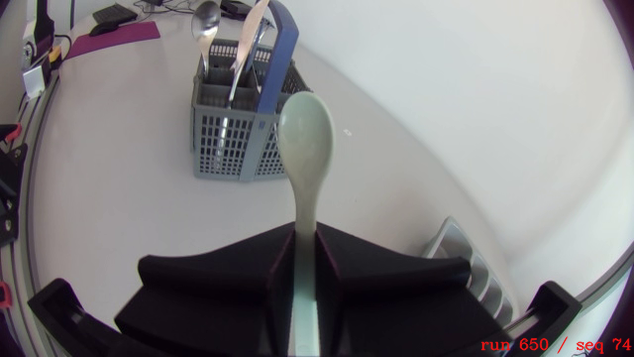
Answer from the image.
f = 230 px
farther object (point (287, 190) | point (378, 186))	Point (378, 186).
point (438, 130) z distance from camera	58.9 cm.
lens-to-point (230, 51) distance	35.1 cm.
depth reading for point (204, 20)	22.2 cm.
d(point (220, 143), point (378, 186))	29.5 cm.
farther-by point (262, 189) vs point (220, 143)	6.7 cm.
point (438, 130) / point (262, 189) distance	55.3 cm.
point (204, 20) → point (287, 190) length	26.6 cm.
